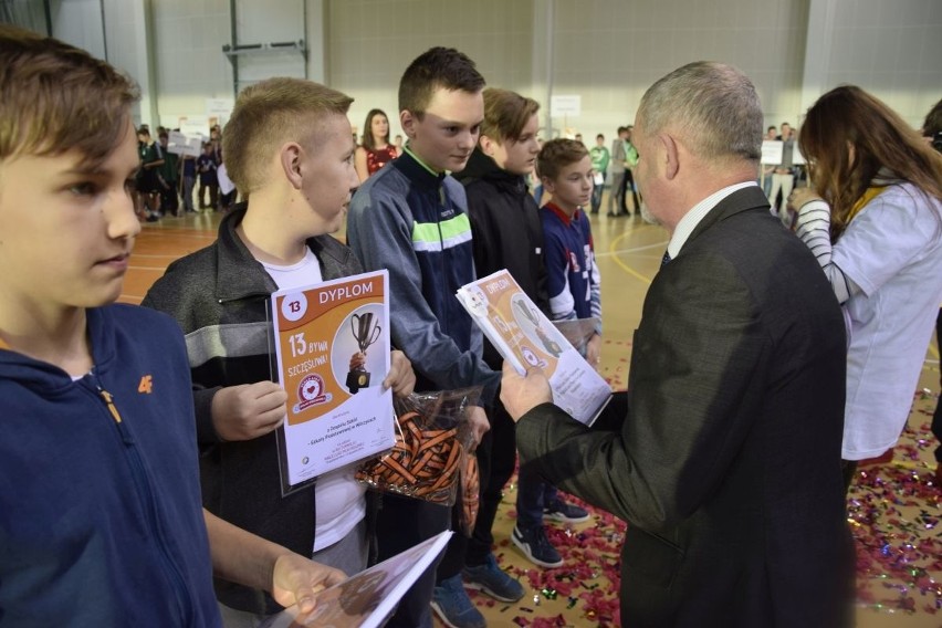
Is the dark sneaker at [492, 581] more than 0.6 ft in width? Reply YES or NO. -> NO
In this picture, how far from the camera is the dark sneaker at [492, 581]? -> 9.2 ft
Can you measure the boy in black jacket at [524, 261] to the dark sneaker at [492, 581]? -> 3.0 ft
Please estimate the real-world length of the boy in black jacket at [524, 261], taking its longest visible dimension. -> 4.8 ft
